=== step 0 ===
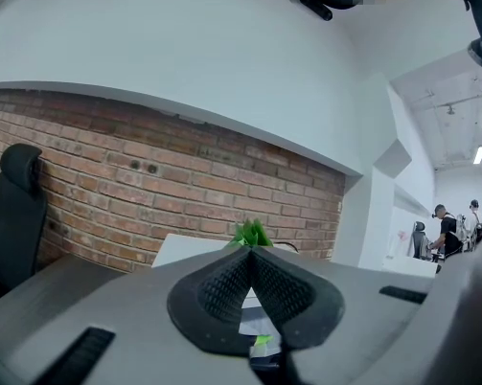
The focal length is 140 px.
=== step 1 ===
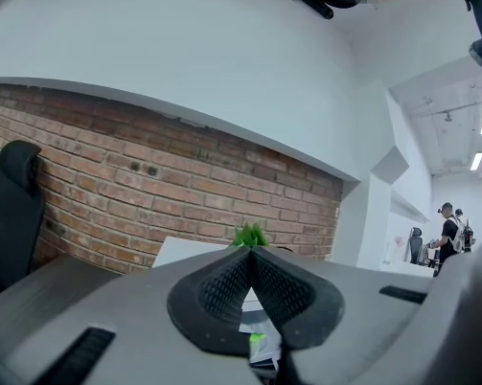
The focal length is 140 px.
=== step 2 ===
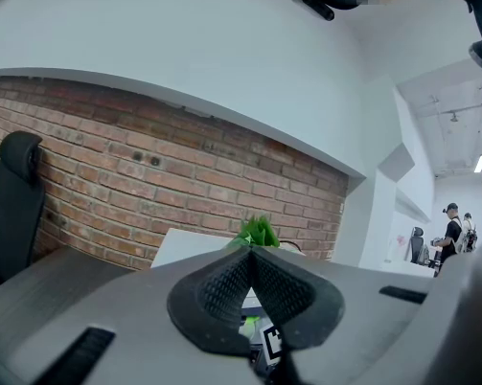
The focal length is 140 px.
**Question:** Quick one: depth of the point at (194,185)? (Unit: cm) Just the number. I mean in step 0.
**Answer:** 56.1

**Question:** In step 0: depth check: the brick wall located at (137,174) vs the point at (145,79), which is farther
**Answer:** brick wall located at (137,174)

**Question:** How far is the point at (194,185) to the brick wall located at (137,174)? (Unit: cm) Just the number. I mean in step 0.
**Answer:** 22.9

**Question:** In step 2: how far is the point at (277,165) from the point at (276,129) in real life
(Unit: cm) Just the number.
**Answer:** 20.0

